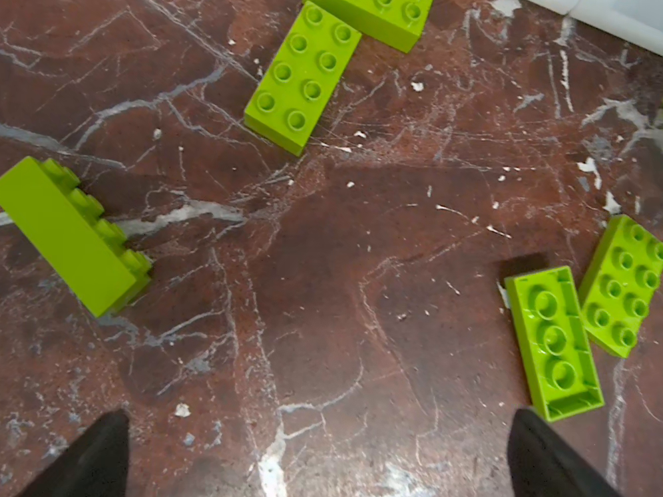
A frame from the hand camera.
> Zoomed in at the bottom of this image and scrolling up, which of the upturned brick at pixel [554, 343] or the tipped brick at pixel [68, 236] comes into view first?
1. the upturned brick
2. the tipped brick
1. the upturned brick
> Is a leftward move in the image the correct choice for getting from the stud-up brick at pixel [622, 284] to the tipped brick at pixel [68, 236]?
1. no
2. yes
2. yes
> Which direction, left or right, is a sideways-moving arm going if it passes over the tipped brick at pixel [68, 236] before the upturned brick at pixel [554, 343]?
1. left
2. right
2. right
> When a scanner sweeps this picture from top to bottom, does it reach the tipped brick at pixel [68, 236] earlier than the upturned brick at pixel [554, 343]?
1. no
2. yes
2. yes
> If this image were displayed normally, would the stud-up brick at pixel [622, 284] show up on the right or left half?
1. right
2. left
1. right
